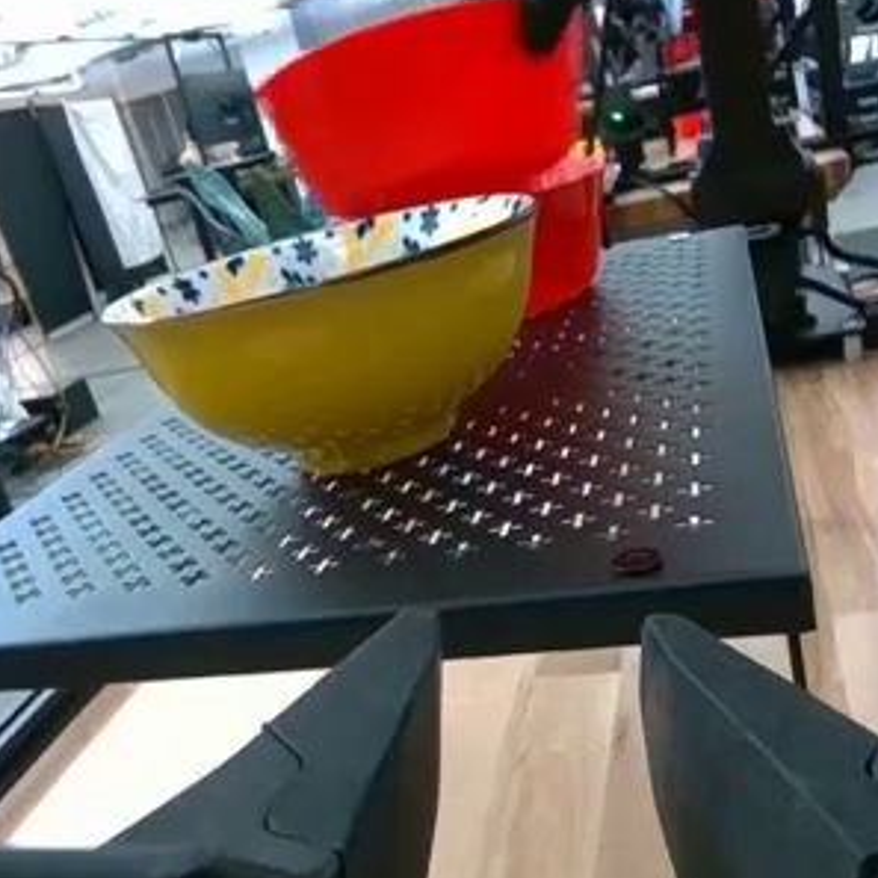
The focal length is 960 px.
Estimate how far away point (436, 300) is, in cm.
23.2
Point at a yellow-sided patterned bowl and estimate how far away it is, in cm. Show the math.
Pixel: (323, 341)
Opposite edges: (168, 393), (521, 305)
Apparent span = sqrt((521 - 168)**2 + (393 - 305)**2) = 364 px
True span ~ 9.3 cm
Depth = focal length * true span / apparent span = 960 * 9.3 / 364 = 24.5 cm
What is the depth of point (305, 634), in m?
0.19
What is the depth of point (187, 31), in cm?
411.0
